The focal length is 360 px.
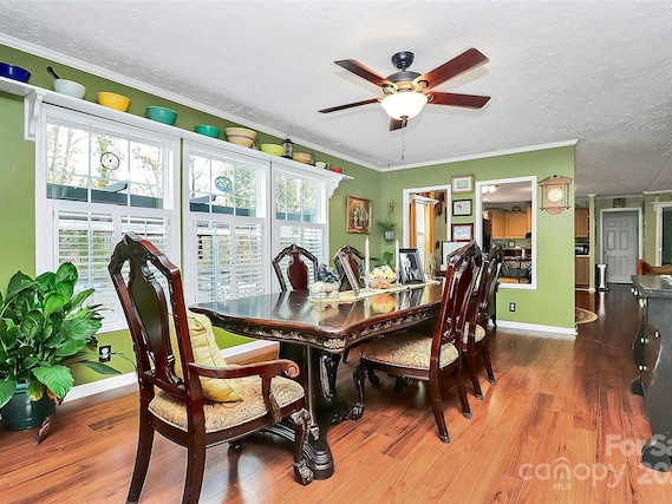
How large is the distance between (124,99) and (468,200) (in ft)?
14.2

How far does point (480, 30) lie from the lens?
2.21m

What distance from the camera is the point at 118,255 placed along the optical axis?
1394 mm

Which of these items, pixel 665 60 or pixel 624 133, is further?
pixel 624 133

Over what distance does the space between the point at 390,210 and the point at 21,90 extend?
476 centimetres

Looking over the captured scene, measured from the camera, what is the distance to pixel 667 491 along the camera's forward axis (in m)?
1.57

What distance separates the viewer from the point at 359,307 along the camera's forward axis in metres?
2.05

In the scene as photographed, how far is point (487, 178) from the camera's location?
5112 millimetres

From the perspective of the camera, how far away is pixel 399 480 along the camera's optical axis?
66.7 inches

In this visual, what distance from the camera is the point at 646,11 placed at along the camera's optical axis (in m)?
1.97

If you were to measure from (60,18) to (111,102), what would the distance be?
588 mm

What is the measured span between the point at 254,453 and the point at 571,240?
444 centimetres

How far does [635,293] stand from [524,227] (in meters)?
6.62

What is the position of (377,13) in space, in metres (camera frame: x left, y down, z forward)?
(-0.24, -1.36, 2.08)

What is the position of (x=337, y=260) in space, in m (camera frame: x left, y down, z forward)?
(-0.01, 0.06, 2.74)

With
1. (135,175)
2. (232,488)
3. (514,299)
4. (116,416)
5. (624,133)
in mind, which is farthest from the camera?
(514,299)

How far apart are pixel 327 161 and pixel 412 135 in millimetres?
1306

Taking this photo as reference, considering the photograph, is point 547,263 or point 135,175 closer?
point 135,175

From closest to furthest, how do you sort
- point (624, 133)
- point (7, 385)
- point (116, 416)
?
1. point (7, 385)
2. point (116, 416)
3. point (624, 133)

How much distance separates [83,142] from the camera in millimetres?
2813

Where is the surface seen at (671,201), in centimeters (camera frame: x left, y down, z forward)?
(-774, -117, 811)

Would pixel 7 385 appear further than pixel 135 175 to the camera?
No

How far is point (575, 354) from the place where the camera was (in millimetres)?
3642
